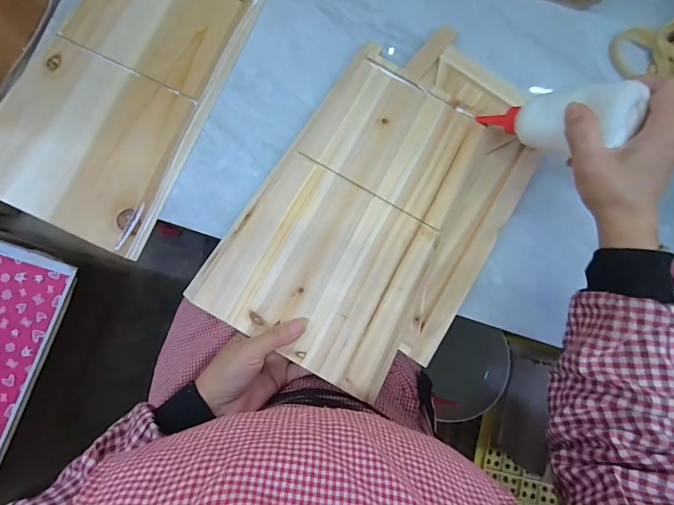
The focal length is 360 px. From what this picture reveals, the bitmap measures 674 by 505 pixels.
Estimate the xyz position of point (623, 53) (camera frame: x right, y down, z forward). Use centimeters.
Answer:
(39.9, -27.7, 49.5)

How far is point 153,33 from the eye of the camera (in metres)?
0.441

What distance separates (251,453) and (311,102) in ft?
1.307

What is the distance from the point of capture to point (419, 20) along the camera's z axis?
19.13 inches

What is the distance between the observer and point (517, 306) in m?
0.434

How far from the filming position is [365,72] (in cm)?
42.8

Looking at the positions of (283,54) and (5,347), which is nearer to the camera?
(283,54)

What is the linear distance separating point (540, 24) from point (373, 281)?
430 millimetres

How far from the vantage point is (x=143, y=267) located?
1081mm

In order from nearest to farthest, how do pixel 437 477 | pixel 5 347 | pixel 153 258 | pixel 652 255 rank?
pixel 437 477 → pixel 652 255 → pixel 5 347 → pixel 153 258

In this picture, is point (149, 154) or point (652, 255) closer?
point (652, 255)

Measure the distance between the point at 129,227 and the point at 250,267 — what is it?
0.149 metres

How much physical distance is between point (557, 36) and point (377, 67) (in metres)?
0.269

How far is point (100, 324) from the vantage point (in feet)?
3.460

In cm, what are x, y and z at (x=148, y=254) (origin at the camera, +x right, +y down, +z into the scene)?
(-57.3, 0.6, 107.8)

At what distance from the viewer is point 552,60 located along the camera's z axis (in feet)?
1.574

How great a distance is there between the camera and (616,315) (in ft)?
0.961

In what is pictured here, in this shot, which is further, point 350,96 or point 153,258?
point 153,258

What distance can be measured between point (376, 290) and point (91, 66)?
1.406 ft

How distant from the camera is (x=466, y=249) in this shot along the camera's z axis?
427 mm

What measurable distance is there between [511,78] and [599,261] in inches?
11.25

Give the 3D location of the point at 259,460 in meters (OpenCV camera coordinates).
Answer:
(-0.042, 0.115, 0.195)

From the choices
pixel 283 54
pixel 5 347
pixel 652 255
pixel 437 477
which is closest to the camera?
pixel 437 477
